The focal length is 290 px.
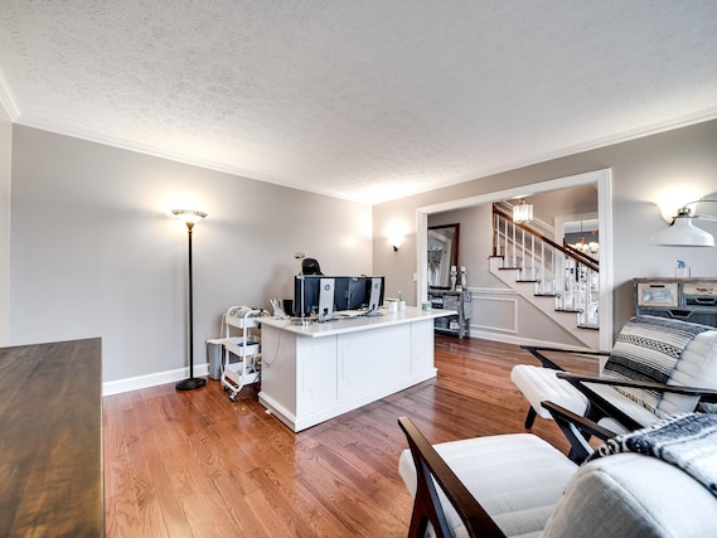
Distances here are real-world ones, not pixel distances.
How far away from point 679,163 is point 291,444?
394cm

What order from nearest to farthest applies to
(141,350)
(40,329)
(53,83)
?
(53,83) < (40,329) < (141,350)

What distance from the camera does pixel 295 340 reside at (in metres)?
2.19

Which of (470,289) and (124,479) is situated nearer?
(124,479)

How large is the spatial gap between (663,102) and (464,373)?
299 centimetres

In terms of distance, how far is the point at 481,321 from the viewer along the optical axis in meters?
5.50

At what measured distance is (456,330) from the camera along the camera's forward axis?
5.54m

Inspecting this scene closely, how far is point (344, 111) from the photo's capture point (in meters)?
2.38

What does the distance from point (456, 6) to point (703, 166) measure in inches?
105

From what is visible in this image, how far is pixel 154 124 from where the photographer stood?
8.06 feet

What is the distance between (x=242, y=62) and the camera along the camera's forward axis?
5.86ft

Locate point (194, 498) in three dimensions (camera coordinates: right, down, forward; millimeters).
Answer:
(-880, 1226, 1514)

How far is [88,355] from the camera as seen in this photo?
1387 mm

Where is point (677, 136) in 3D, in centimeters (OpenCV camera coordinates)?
(275, -115, 272)

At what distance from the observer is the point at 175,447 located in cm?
193

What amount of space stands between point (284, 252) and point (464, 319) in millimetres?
3457

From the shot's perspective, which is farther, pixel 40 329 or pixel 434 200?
pixel 434 200

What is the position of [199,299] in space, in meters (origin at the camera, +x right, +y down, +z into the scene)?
(-1.81, 0.34, 3.21)

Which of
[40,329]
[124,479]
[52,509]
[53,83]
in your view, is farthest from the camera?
[40,329]

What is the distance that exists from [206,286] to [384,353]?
2.14 meters

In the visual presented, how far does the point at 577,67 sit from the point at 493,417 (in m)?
2.58

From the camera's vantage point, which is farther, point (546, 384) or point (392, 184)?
point (392, 184)

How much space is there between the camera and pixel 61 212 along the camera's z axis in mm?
2456
